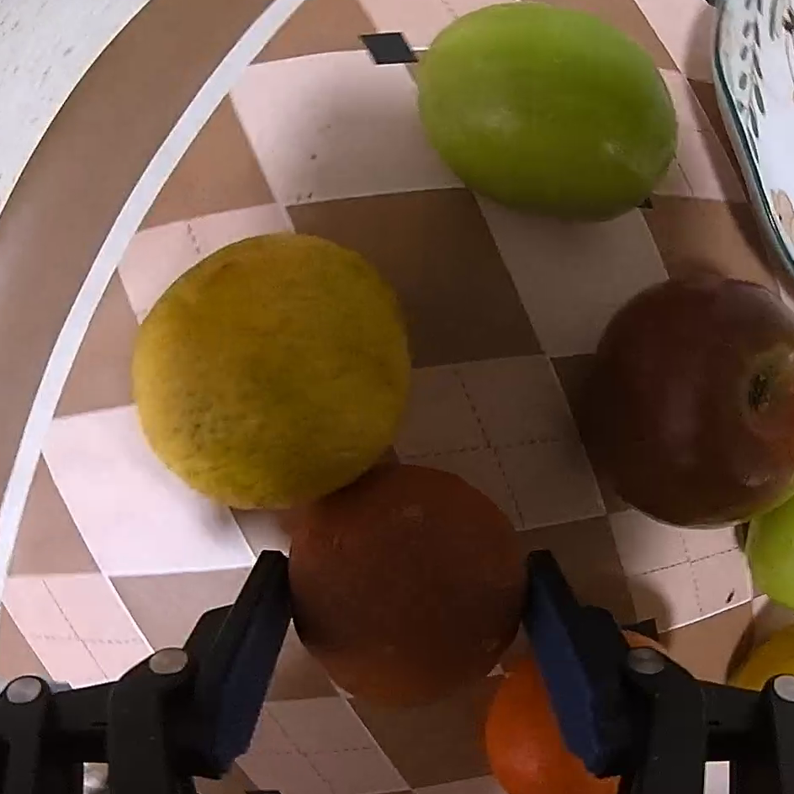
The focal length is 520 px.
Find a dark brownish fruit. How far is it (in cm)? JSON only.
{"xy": [409, 583], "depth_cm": 9.6}
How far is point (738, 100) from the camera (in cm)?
11.8
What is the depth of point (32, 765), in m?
0.045
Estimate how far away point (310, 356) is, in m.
0.085
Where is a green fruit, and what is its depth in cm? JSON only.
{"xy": [549, 113], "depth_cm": 8.6}
